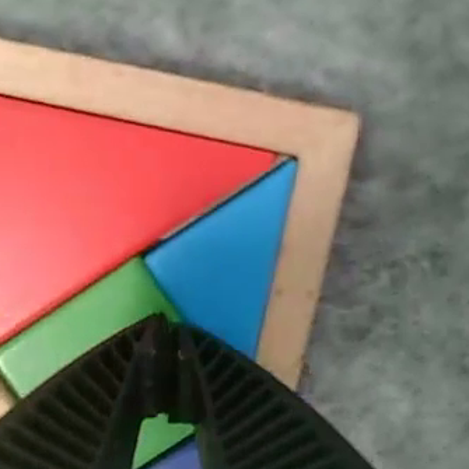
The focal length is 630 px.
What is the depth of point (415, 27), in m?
0.123
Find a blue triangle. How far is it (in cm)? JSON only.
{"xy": [213, 266], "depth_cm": 12.7}
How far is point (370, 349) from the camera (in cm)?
13.6
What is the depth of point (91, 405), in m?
0.103
